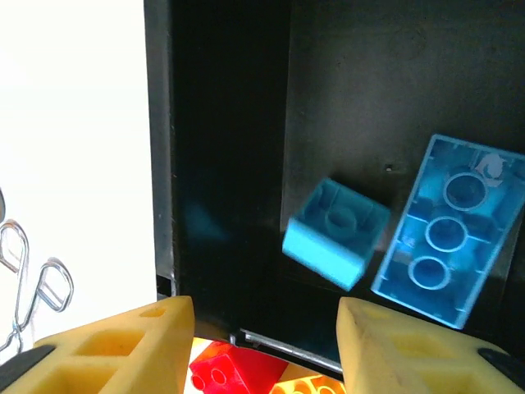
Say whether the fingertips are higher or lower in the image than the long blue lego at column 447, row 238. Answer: lower
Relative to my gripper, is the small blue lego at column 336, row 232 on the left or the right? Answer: right
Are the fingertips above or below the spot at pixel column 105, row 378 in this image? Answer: above
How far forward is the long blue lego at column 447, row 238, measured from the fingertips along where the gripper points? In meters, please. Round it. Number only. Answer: 0.02
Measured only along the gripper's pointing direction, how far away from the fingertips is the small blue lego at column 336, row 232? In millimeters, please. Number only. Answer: 36
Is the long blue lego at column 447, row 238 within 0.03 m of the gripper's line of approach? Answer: no
